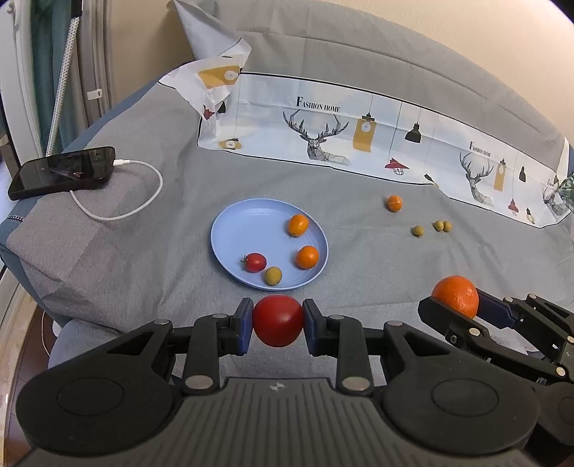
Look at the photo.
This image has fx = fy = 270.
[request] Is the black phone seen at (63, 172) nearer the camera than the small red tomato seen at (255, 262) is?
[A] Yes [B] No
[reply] A
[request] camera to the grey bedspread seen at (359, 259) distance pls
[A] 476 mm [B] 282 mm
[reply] A
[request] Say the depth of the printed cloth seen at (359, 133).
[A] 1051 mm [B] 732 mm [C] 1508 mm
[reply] B
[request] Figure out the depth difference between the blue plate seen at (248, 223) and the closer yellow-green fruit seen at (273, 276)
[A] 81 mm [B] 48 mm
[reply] A
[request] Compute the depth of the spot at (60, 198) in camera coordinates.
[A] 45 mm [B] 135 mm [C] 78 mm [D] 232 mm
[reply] D
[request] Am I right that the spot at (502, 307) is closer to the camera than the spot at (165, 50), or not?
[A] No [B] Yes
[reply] B
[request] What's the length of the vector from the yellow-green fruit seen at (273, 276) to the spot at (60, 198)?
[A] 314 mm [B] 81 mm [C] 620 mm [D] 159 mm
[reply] A
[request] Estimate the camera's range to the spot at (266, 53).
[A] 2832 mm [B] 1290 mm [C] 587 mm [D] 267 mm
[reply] C
